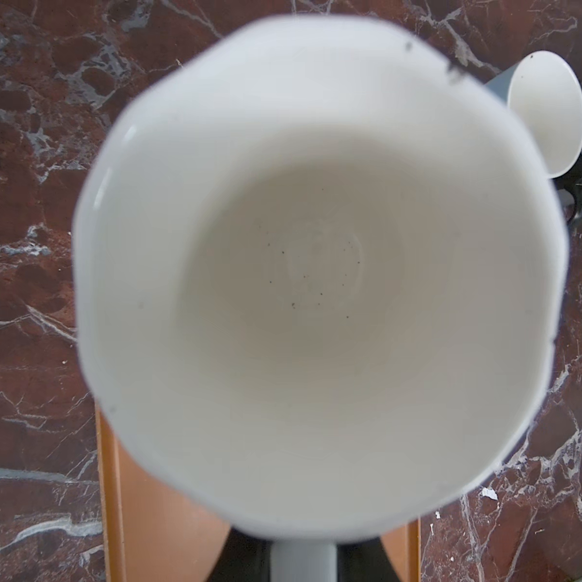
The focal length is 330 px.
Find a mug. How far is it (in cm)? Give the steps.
Pixel: (538, 89)
Edge pixels: (519, 62), (579, 152)
Size in pixels = √((579 - 519)² + (152 - 62)²) = 108 px
True size ≈ 8.0 cm
Distance = focal length × true size / size in pixels = 330 × 8.0 / 108 = 24.4 cm
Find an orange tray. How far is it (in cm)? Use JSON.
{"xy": [163, 536], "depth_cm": 25.4}
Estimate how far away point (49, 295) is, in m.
0.227
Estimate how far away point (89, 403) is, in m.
0.237
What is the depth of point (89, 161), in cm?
23.2
